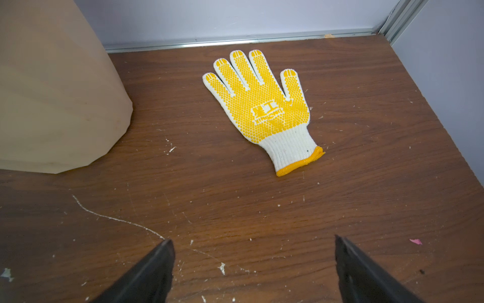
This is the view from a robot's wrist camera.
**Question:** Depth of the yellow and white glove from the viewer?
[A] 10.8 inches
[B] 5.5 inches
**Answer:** A

